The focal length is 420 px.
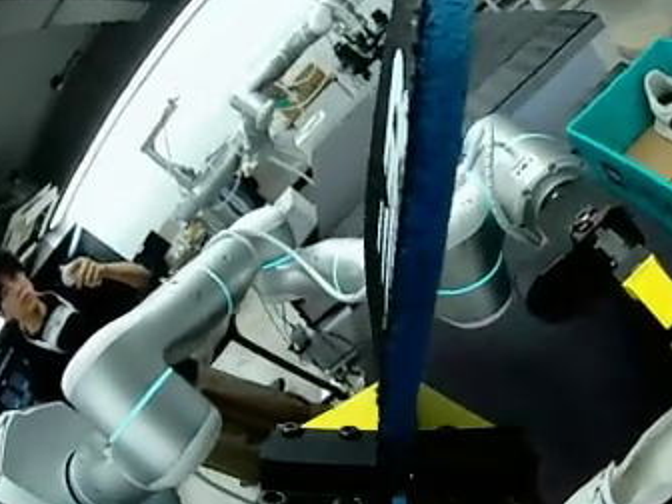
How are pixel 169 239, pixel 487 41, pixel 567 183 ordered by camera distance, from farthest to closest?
pixel 169 239 → pixel 487 41 → pixel 567 183

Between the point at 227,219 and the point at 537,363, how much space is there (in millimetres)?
1796

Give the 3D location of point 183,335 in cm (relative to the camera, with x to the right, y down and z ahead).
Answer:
(-19.2, 10.3, 49.2)

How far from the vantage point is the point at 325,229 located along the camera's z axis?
1648 mm

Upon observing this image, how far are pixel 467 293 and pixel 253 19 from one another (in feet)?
14.79

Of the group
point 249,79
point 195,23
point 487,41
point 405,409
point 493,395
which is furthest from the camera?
point 195,23

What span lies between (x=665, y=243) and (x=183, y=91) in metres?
4.80

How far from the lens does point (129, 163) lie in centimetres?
467.7

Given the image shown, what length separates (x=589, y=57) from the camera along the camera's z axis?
1098 millimetres

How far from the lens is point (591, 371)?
50.8 centimetres

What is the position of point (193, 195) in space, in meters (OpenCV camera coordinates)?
(-0.669, -0.254, 1.861)

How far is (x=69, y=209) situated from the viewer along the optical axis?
16.025 ft

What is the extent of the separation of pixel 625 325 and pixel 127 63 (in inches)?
199.78

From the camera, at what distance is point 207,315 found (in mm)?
533

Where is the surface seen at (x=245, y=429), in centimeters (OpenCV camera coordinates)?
(-37.5, 69.1, 152.8)

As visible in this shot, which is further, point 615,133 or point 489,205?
point 615,133

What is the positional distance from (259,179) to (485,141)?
4.11 metres

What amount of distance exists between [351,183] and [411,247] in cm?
168.5

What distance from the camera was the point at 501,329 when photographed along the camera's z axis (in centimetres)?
69.7

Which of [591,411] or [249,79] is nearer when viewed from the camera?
[591,411]

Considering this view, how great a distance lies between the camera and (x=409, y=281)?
0.06m

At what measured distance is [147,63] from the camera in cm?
405.5
